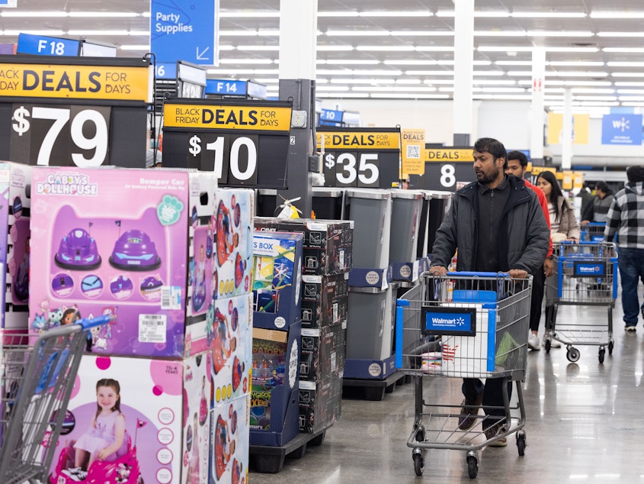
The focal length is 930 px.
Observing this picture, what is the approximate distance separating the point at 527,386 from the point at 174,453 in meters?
4.87

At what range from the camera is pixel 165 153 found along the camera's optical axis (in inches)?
235

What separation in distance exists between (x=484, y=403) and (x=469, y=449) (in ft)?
2.45

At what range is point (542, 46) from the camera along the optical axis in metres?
20.7

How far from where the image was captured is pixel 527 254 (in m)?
5.23

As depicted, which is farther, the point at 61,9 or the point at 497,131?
the point at 497,131

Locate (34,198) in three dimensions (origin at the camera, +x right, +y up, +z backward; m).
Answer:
(-0.97, 0.14, -3.11)

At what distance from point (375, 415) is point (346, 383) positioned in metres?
0.55

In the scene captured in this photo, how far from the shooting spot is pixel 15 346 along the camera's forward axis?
2898mm

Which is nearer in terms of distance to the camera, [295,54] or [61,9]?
[295,54]

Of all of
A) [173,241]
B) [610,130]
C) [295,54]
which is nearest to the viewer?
[173,241]

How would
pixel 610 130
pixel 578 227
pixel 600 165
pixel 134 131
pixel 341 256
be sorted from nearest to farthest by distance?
pixel 134 131 < pixel 341 256 < pixel 578 227 < pixel 610 130 < pixel 600 165

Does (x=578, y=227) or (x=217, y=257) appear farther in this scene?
(x=578, y=227)

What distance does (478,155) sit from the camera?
535 centimetres

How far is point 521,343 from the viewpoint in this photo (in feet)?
16.4

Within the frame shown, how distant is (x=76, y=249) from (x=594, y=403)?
4838 mm

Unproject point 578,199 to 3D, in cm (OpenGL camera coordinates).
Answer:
(749, 124, -2707)

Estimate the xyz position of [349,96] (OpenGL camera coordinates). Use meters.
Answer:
(0.95, 5.04, -32.13)

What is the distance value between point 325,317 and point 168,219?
7.41 ft

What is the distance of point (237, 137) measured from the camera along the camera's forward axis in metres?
5.90

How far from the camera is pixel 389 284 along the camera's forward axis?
6934 millimetres

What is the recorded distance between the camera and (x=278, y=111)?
5.83 meters

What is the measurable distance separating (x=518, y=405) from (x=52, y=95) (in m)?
3.00
